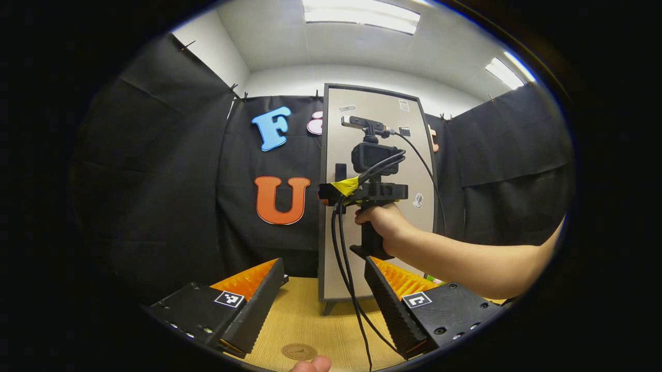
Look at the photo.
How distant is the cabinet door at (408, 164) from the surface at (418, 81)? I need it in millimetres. 1893mm
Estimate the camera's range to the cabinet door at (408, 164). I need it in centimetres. 47.6cm
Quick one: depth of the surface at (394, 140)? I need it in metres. 0.488m
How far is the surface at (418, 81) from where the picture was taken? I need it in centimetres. 142.7cm
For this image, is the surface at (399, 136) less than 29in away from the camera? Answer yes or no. Yes
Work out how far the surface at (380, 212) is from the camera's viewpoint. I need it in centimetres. 25.5cm
